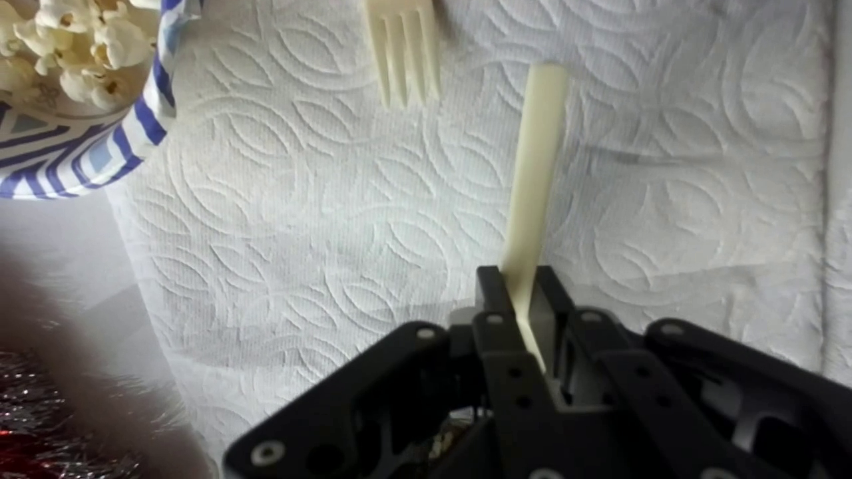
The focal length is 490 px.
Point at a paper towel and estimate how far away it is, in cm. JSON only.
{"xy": [319, 240], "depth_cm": 20.4}
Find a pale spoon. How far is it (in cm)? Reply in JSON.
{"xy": [534, 159], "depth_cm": 14.6}
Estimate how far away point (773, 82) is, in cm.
16.7
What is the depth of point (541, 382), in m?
0.095
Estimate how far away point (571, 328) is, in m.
0.126
